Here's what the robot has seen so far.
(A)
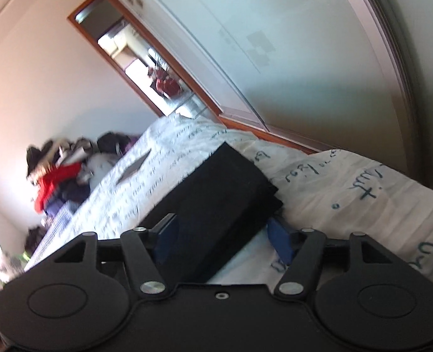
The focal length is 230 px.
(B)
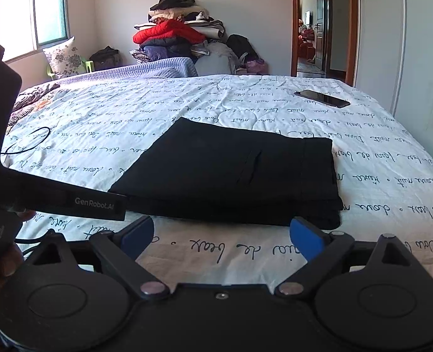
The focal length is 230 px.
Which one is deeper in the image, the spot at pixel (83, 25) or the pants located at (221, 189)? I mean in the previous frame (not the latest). spot at pixel (83, 25)
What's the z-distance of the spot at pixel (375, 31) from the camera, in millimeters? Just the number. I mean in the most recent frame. 946
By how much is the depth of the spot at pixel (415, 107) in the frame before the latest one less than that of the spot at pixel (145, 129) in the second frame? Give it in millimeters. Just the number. 222
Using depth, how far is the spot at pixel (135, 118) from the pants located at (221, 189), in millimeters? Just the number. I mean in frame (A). 2660
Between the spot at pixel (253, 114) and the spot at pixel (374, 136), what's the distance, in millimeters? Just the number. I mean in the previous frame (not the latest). 652
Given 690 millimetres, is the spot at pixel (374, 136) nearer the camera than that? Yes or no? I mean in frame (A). Yes
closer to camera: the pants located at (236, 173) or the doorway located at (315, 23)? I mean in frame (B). pants
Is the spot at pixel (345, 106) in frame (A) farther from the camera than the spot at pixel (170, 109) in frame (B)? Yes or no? No
